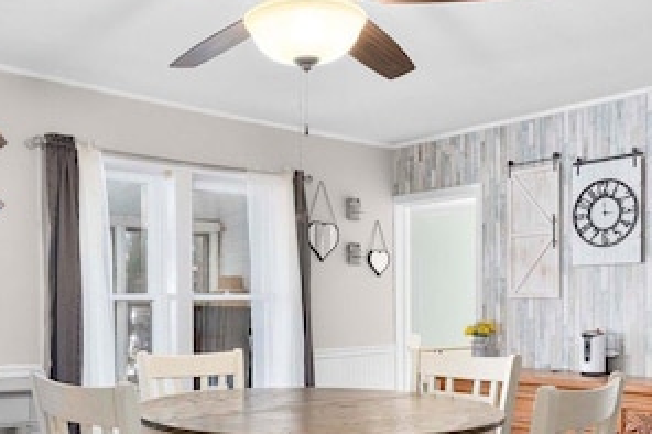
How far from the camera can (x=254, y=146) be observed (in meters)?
4.83

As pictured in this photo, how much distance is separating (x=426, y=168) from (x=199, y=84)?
2.01 meters

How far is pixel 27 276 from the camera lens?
3.72 meters

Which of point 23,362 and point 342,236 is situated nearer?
point 23,362

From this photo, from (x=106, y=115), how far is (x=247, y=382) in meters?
1.93

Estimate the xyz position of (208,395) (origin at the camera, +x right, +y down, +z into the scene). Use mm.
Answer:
(-428, 648, 2550)

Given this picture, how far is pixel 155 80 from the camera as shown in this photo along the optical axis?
398 cm

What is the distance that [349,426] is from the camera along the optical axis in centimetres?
192

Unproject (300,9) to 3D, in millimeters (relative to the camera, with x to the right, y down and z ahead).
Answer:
(-71, -564, 2022)

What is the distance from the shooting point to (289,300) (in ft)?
15.6

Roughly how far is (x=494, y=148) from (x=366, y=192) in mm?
1028

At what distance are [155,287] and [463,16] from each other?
7.86 ft

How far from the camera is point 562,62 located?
370 centimetres

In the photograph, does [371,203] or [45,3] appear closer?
[45,3]

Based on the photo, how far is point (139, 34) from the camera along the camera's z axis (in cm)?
329

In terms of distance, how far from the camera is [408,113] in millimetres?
4714

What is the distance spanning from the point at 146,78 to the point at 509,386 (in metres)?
2.53

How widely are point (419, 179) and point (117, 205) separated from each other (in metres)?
2.28

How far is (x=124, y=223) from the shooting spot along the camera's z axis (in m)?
4.29

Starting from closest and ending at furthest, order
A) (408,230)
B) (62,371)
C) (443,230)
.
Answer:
(62,371) → (408,230) → (443,230)

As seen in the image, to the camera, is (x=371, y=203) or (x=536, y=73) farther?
(x=371, y=203)

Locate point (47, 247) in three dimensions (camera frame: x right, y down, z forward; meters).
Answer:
(-1.47, 0.17, 3.75)

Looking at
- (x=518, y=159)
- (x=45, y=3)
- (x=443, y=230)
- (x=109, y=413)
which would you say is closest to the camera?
(x=109, y=413)
